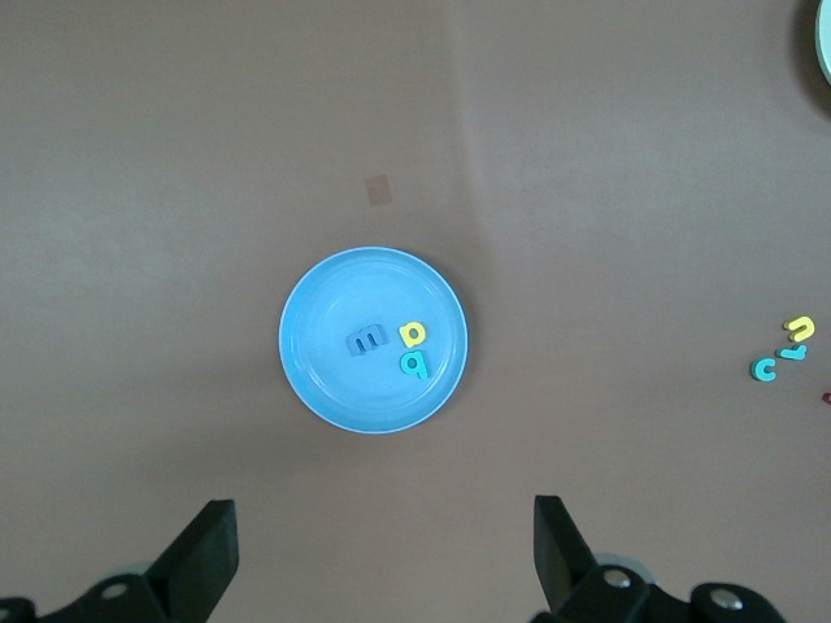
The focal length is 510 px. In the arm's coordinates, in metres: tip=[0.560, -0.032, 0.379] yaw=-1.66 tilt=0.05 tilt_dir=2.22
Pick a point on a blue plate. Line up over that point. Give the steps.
Blue plate: pixel (373, 327)
Spot straight below the gripper: (423, 332)
Offset right in the image ≈ -0.054 m
Offset up in the image ≈ 0.005 m
Image right, in the arm's axes = (cos(yaw), sin(yaw)) = (cos(-1.66), sin(-1.66)) = (-0.089, -0.996)
Image up, in the arm's axes = (-sin(yaw), cos(yaw)) = (0.996, -0.089)
Move = offset right × image right + offset up × image up = -0.054 × (-0.089, -0.996) + 0.005 × (0.996, -0.089) = (0.010, 0.053) m
Goal = tip + move = (0.560, -0.032) + (0.010, 0.053) = (0.570, 0.021) m
Length of the move = √(0.010² + 0.053²) = 0.054 m
Lined up to begin with (within 0.02 m)? 0.054 ≥ 0.02, so no
